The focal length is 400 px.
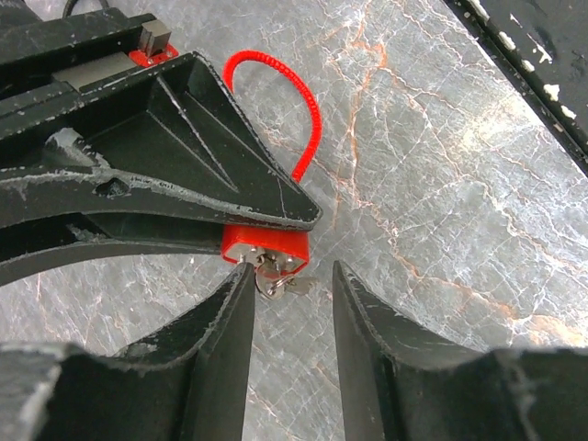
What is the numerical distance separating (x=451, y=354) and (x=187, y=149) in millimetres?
111

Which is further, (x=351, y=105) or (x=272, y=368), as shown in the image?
(x=272, y=368)

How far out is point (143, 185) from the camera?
118mm

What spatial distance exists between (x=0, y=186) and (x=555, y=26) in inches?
8.95

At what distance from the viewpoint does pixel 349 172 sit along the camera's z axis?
23.1cm

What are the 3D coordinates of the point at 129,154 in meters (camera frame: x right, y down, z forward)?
(-0.054, -0.021, 0.130)

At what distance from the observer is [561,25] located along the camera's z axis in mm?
183

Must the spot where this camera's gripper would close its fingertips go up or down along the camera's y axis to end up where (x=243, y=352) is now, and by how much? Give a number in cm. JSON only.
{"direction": "down", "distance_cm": 1.8}

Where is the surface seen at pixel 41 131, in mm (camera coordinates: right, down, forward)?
(-68, -24, 107)

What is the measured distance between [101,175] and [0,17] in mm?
61

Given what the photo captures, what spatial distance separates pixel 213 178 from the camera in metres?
0.14

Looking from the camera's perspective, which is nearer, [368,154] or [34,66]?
[34,66]

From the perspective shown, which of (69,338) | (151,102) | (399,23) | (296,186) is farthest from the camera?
(69,338)

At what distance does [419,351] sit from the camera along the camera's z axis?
71 mm

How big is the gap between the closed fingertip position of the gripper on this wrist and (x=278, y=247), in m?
0.01

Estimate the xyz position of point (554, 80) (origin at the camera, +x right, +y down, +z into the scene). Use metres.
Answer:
(0.123, -0.066, 0.184)

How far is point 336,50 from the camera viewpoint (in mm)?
235

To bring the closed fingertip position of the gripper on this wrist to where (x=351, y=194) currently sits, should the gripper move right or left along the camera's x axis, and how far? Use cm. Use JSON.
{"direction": "right", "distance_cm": 3.4}

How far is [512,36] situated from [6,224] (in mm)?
222

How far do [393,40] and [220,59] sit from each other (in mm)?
121

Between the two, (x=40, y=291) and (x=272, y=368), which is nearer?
(x=272, y=368)

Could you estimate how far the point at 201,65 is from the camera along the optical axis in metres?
0.15

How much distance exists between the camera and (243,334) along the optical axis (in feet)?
0.37

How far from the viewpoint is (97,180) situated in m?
0.11

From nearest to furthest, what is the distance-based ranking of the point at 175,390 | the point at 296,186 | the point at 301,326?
the point at 175,390 < the point at 296,186 < the point at 301,326

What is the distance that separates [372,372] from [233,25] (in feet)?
0.86

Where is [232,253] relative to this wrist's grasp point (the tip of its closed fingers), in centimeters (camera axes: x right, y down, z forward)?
(-2.3, -0.7, 0.3)
